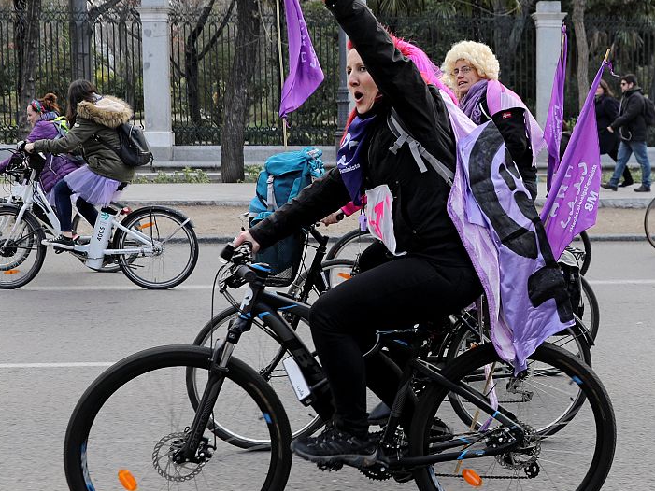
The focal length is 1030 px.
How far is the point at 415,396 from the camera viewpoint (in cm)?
367

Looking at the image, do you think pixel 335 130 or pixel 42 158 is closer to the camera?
pixel 42 158

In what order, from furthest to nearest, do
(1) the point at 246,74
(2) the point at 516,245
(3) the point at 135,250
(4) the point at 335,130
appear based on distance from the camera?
(4) the point at 335,130, (1) the point at 246,74, (3) the point at 135,250, (2) the point at 516,245

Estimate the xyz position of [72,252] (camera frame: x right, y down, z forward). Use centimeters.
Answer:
(-222, 6, 897)

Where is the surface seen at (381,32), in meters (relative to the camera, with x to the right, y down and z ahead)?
(0.17, -0.68, 3.31)

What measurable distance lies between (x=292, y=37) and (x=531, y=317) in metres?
2.02

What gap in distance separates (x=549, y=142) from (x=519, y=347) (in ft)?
5.13

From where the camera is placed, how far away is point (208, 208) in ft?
46.5

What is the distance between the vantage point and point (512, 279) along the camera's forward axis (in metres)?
3.50

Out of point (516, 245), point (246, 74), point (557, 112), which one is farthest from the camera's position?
point (246, 74)

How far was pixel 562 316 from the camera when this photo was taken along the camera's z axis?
11.6ft

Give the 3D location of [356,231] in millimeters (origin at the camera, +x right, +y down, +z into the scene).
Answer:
(193, -91, 6899)

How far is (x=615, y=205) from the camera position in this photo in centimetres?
1477

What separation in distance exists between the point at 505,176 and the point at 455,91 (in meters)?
2.84

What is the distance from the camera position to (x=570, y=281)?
4291 millimetres

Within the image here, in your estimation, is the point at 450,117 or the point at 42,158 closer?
the point at 450,117

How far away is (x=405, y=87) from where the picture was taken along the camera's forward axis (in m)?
3.35

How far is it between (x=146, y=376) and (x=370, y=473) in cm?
87

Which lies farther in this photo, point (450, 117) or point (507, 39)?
point (507, 39)

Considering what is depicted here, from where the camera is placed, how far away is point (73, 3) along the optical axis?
26.2m

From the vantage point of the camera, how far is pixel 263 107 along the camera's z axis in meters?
22.3

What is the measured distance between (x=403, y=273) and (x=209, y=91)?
18650 mm

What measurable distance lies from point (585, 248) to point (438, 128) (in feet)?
18.7
